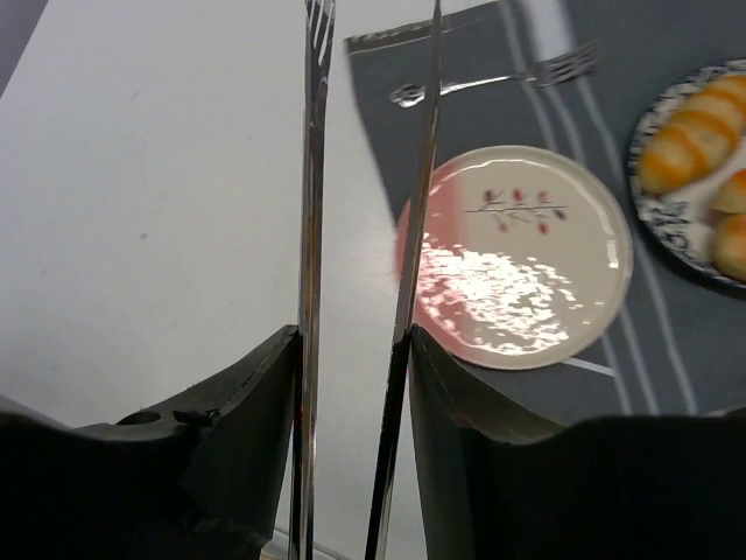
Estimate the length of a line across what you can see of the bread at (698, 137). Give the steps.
Actual size ≈ 5.9 cm
Opposite edges: (674, 112), (723, 162)
Apparent size = √((723 - 674)² + (162 - 112)²) = 70 px
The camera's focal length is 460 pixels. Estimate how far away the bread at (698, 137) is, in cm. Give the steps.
Distance from the camera = focal length · actual size / apparent size = 460 · 5.9 / 70 = 38.8 cm
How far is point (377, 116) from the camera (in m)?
0.47
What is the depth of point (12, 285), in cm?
49.4
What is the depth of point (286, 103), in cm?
48.6
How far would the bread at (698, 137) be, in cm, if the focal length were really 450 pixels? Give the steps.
Distance from the camera = focal length · actual size / apparent size = 450 · 5.9 / 70 = 37.9 cm
